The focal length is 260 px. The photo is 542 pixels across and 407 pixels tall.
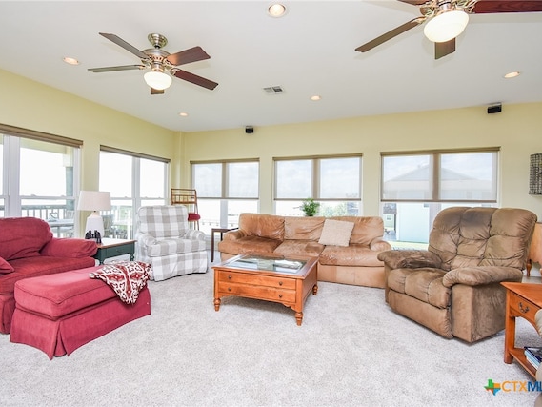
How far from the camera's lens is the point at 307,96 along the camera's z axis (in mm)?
3834

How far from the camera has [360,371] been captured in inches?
68.7

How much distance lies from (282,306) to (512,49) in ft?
11.2

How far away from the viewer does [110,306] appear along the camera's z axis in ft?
6.99

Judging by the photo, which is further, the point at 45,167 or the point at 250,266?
the point at 45,167

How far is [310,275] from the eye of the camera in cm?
269

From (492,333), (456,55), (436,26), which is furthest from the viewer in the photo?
(456,55)

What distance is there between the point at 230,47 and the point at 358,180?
3.38 meters

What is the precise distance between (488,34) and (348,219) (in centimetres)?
263

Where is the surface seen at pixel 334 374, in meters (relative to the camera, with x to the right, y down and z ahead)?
(0.41, 1.11, 1.71)

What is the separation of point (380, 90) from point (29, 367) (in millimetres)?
4483

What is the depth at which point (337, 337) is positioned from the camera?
2156 millimetres

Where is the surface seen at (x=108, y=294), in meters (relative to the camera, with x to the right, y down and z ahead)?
(-1.36, 0.75, 2.10)

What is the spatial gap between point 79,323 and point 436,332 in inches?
111

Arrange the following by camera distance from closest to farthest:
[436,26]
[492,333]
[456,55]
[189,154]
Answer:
1. [436,26]
2. [492,333]
3. [456,55]
4. [189,154]

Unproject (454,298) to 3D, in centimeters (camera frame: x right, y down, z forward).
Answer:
(144, 75, 210)

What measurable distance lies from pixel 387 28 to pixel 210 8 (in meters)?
1.52

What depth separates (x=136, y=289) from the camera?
226cm

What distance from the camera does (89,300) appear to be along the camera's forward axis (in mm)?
1944

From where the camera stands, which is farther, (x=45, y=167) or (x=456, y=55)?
(x=45, y=167)

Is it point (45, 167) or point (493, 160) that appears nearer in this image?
point (45, 167)

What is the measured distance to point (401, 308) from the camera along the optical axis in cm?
250

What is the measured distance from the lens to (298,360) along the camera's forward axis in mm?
1829
